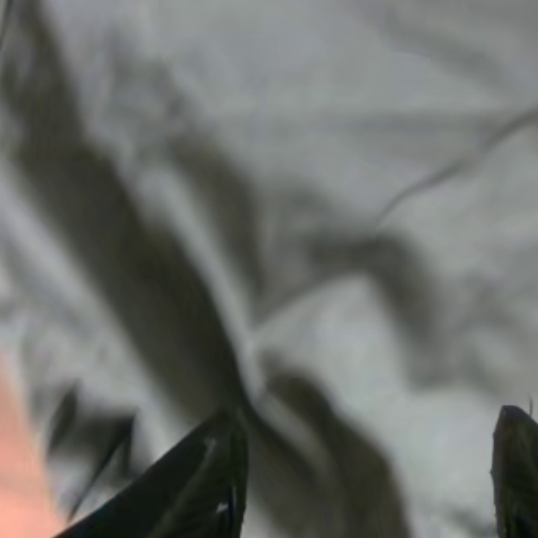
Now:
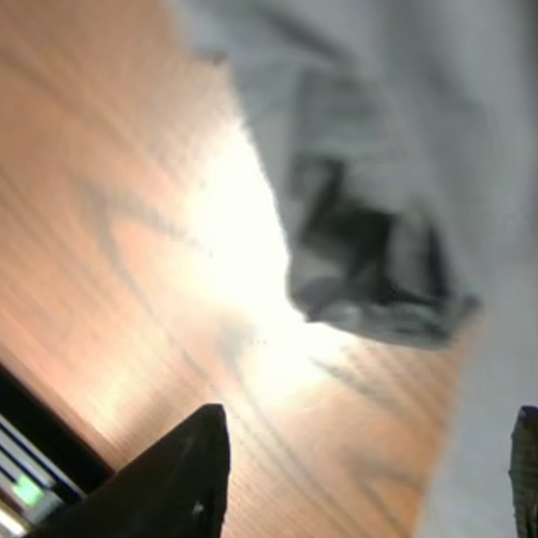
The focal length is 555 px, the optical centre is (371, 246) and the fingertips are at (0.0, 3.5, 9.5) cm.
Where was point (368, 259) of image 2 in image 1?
[113, 454]
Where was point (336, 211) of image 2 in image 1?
[78, 423]
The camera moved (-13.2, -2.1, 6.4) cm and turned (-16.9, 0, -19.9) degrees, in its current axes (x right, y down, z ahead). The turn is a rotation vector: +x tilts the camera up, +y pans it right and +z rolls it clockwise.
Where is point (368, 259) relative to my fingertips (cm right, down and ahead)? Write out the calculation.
Match in image 1: (113, 454)
Lens distortion: small
Corrected for the turn = (113, 454) rotated by (16.9, 0, 19.9) degrees = (98, 190)
Shift in x = 98 - 368 = -270 px
Pixels from centre = 98 - 371 = -273 px
Depth = (focal length * move right - pixels from centre * move ahead) / shift = (555 * (-13.2) - (-273) * 6.4) / (-270) = (-7326 - (-1747.2)) / (-270) = -5578.8 / (-270) = 20.7 cm
Right of the camera = (x - centre x) * depth / focal length = (368 - 371) * 20.7 / 555 = -0.1 cm
Down from the camera = (y - centre y) * depth / focal length = (259 - 246) * 20.7 / 555 = 0.5 cm
Offset = (right, down, depth) - fingertips = (-0.1, 0.5, 20.7) - (0.0, 3.5, 9.5) = (-0.1, -3.0, 11.2) cm
Would closing now pinch that exact spot? no
